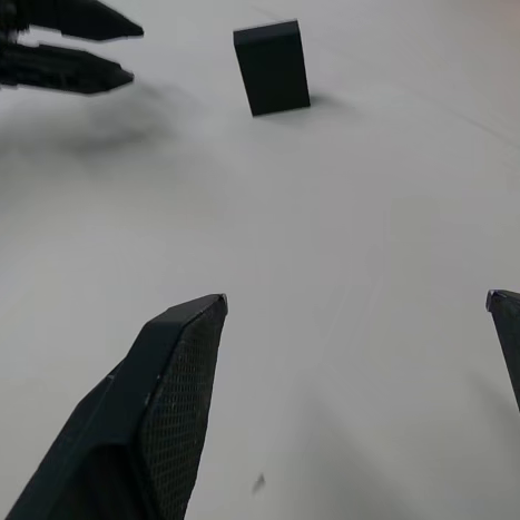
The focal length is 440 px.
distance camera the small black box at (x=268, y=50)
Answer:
29.6 centimeters or so.
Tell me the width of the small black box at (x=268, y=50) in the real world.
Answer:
Maybe 4.3 centimeters.
